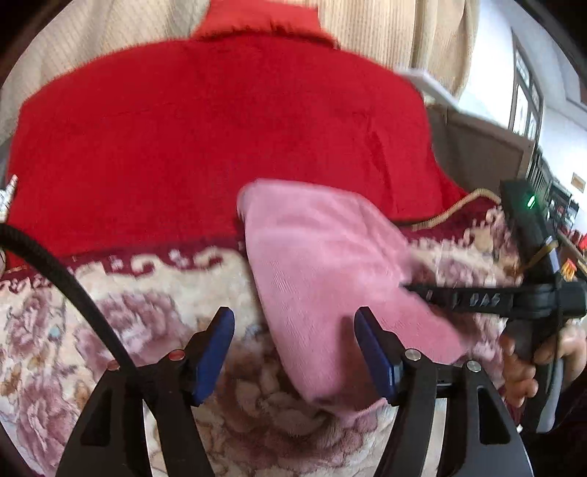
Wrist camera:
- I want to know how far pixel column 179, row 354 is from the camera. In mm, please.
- 73 millimetres
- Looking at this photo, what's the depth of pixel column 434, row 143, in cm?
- 63.9 centimetres
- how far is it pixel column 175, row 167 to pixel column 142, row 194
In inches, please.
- 3.1 inches
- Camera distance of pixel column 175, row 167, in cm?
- 34.9 centimetres
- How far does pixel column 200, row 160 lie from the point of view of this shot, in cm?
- 36.4 centimetres
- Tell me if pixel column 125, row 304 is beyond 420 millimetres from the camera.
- Nope
